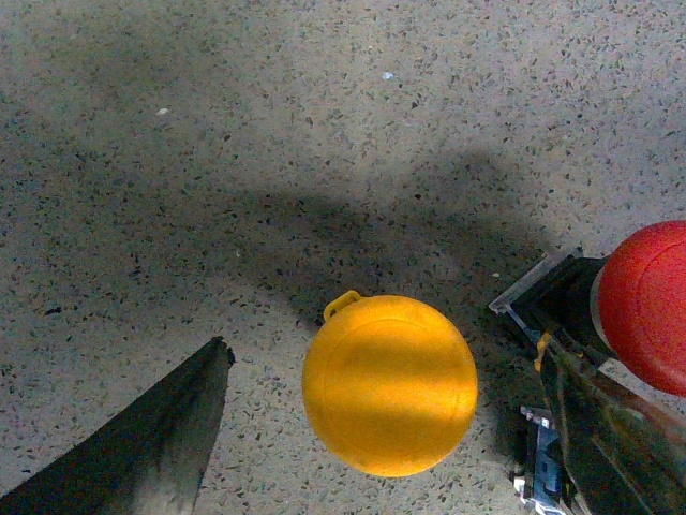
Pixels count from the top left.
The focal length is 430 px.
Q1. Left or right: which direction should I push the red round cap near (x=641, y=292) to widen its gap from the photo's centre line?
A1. right

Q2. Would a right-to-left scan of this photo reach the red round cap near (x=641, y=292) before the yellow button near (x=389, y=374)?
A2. yes

